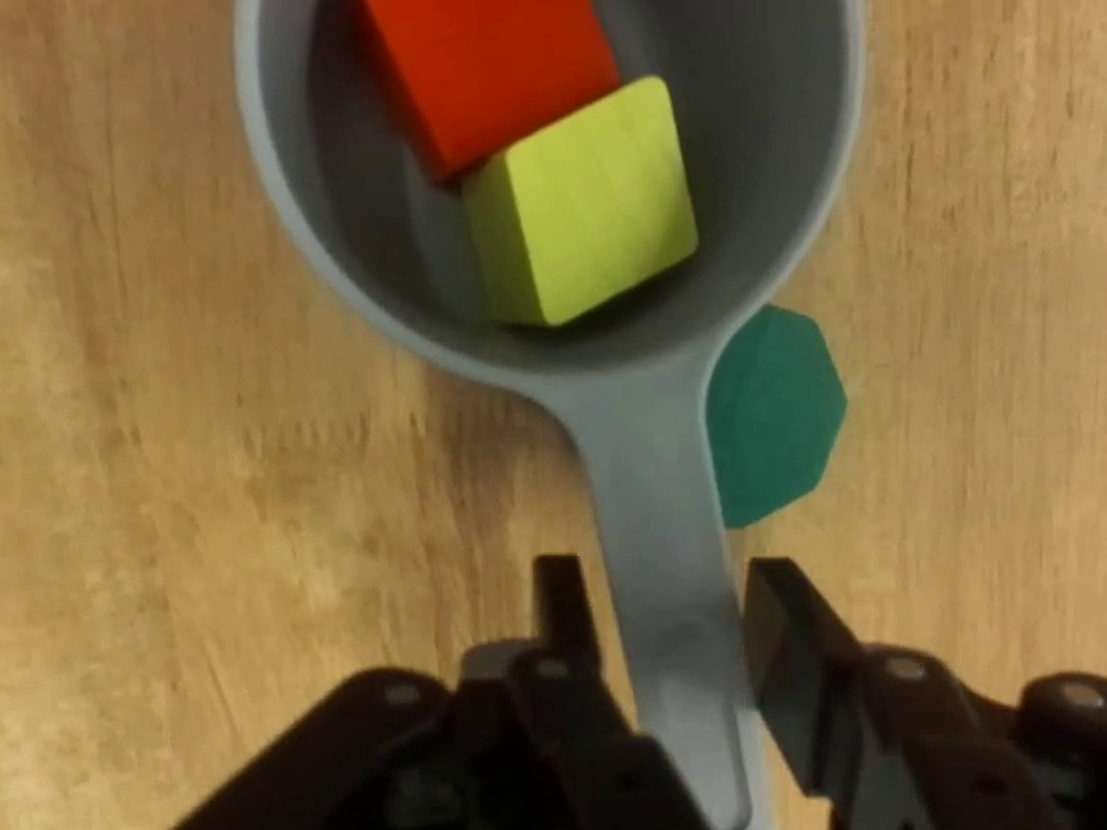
[request] To centre the green block at [776, 398] in view, should the wrist camera pan right or left?
[reply] Right
[request] Which side of the image is free of the cup at [758, 60], right or left?
[reply] Left
[request] After swapping the positions of the green block at [776, 398] and the orange block at [493, 64] in an editor, which side of the green block at [776, 398] is the orange block at [493, 64] on, right or left?
[reply] Right
[request] If someone named the wrong side of the orange block at [493, 64] for the cup at [758, 60] from the camera's view, which side would the error say: right or left?
[reply] Left
